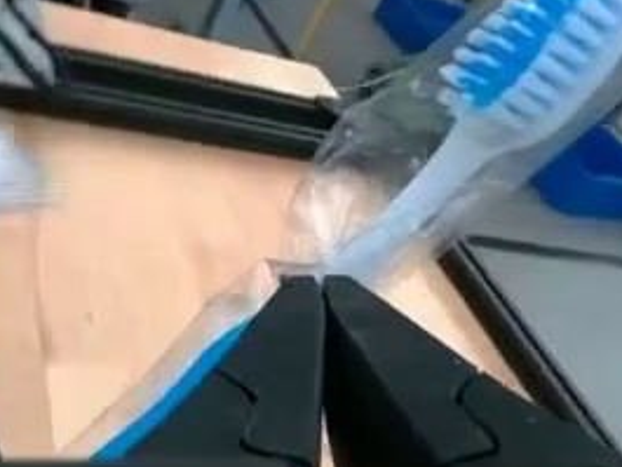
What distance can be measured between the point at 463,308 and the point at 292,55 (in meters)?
2.542

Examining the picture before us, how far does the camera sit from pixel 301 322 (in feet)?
0.286

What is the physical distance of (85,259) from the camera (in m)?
0.406

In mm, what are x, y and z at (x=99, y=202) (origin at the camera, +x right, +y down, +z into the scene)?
(-129, -19, 450)

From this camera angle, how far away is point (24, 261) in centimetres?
38.5

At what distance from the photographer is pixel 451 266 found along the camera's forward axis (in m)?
0.565

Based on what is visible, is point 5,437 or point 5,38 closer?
point 5,437

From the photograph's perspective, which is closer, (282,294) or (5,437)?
(282,294)

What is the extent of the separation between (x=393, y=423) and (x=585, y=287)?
2672mm

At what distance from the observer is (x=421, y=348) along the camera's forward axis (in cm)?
8.2

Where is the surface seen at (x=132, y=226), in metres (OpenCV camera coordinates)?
(-0.108, -0.005, 0.446)

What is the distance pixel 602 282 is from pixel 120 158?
96.65 inches

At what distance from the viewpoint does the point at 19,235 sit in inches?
15.65

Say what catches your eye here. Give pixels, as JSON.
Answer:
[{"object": "wrapped toothbrush", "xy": [519, 66]}]

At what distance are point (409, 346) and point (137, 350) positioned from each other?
312mm

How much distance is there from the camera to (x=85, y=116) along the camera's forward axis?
50.6 centimetres

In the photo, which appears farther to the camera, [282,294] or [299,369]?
[282,294]

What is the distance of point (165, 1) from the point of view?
276.3 cm
